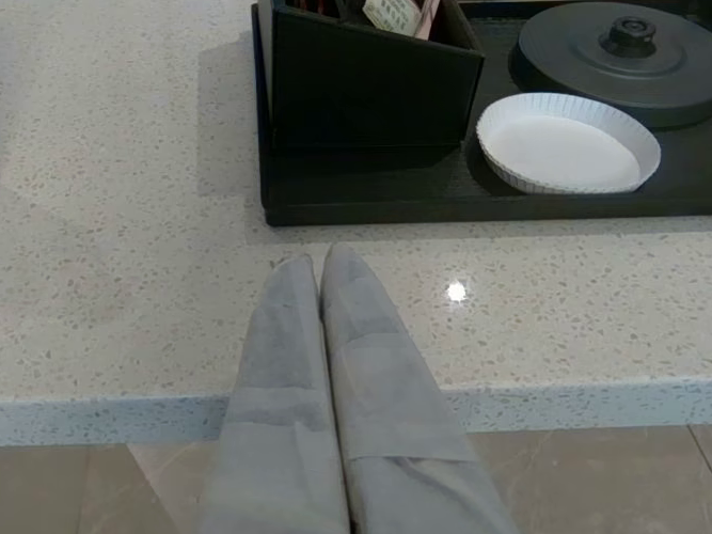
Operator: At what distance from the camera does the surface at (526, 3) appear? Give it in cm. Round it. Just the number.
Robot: 57
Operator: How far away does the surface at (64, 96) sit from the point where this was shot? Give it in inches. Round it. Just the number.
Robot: 18
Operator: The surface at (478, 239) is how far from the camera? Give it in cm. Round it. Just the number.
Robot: 39
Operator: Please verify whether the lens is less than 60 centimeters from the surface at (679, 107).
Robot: Yes
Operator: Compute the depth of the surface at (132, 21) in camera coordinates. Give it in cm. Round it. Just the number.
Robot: 53
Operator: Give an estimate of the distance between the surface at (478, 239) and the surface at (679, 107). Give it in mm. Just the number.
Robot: 177
